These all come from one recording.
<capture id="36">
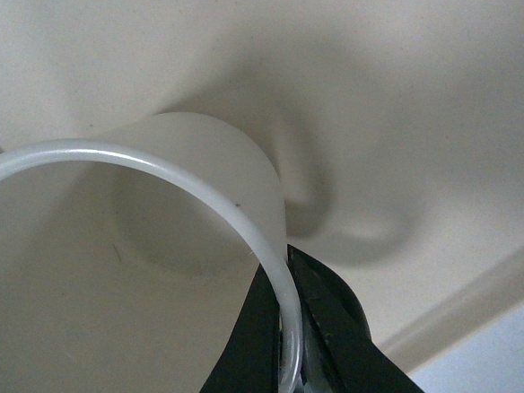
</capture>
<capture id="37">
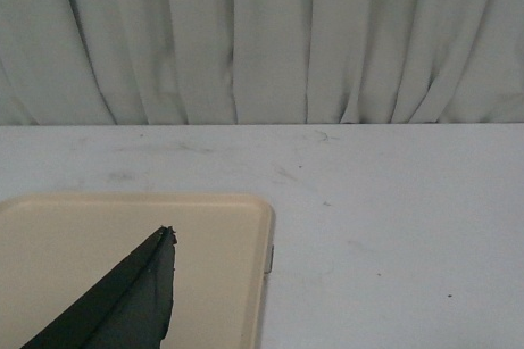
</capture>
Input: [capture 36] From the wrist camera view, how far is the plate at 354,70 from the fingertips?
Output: 8.7 cm
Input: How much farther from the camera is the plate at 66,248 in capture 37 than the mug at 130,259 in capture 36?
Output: 27.5 cm
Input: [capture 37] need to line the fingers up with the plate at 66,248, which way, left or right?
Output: Left
